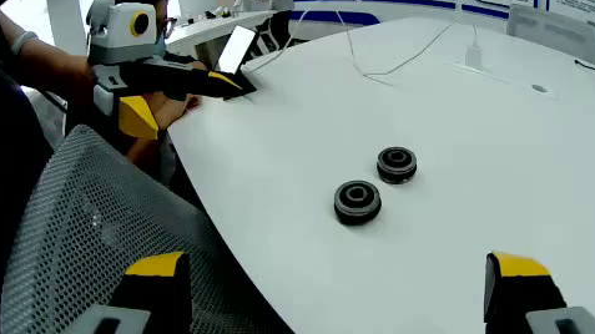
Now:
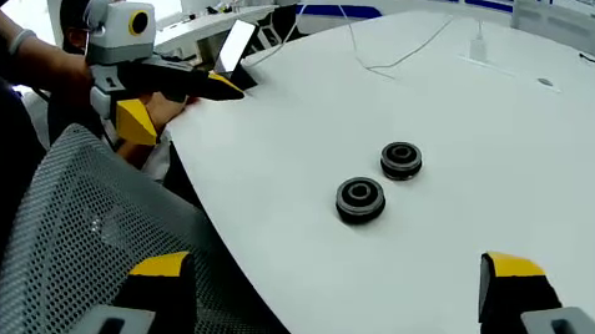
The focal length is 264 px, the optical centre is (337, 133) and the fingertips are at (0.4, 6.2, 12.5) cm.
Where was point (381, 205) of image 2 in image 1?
[377, 206]
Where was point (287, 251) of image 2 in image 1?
[287, 251]
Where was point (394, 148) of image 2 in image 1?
[390, 153]
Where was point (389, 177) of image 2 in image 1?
[385, 180]
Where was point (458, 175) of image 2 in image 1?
[453, 178]
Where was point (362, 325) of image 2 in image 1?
[360, 322]
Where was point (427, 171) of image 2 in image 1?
[422, 174]
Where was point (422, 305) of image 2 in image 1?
[418, 303]
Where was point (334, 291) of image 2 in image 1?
[333, 289]
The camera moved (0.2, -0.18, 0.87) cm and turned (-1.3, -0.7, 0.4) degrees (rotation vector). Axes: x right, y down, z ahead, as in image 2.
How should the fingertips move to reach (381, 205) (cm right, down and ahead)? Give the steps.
In image 1: (377, 206)
Lens distortion: small
Without the rotation = (377, 206) rotated by (1.3, 0.7, -0.4) degrees = (381, 199)
Shift in y = 199 − 205 = -6 px, too small to triangulate
Estimated depth ≈ 21.5 cm
Right of the camera ≈ 3.7 cm
Down from the camera ≈ 6.0 cm
From the fingertips = (right, down, depth) − fingertips = (3.7, 6.0, 21.5) − (0.4, 6.2, 12.5) = (3.3, -0.2, 9.0) cm
If I closed now, would that point be between the fingertips? no
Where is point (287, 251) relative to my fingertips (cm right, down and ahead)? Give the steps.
In image 1: (287, 251)
Lens distortion: small
Without the rotation = (287, 251) rotated by (1.3, 0.7, -0.4) degrees = (292, 244)
Shift in y = 244 − 251 = -7 px, too small to triangulate
Estimated depth ≈ 20.0 cm
Right of the camera ≈ -4.1 cm
Down from the camera ≈ 9.7 cm
From the fingertips = (right, down, depth) − fingertips = (-4.1, 9.7, 20.0) − (0.4, 6.2, 12.5) = (-4.5, 3.5, 7.5) cm
If I closed now, would that point be between the fingertips? no
